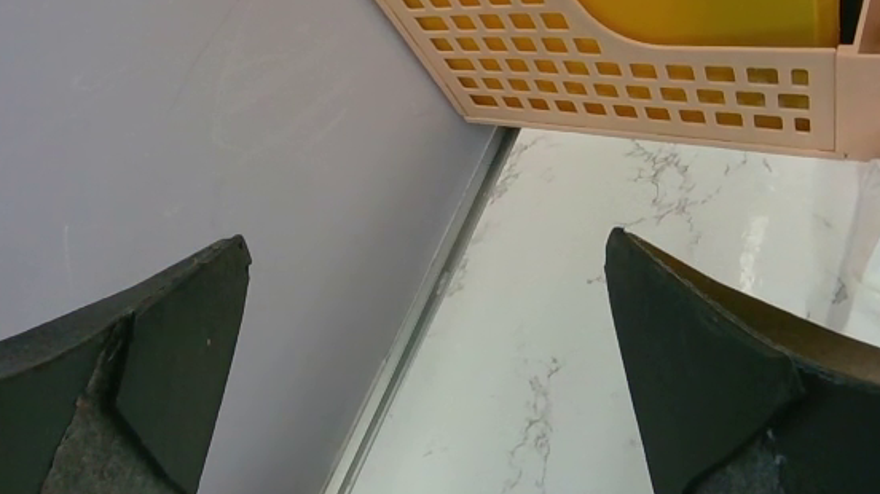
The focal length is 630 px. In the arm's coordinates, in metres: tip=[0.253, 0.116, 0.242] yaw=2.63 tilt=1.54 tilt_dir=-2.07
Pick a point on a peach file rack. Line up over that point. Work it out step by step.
Peach file rack: pixel (512, 50)
Going straight down, the gripper lands at: (643, 460)
Offset right in the image: about -0.013 m
Offset up in the image: about 0.221 m
Image right, in the arm's axes = (cos(yaw), sin(yaw)) = (cos(2.63), sin(2.63)) = (-0.872, 0.490)
Image up, in the arm's axes = (-sin(yaw), cos(yaw)) = (-0.490, -0.872)
Move = offset right * image right + offset up * image up = -0.013 * (-0.872, 0.490) + 0.221 * (-0.490, -0.872) = (-0.097, -0.199) m
Goal = tip + move = (0.253, 0.116) + (-0.097, -0.199) = (0.156, -0.083) m
Length of the move = sqrt((-0.097)^2 + (-0.199)^2) = 0.221 m
Already lined up (within 0.02 m)? 0.221 >= 0.02, so no
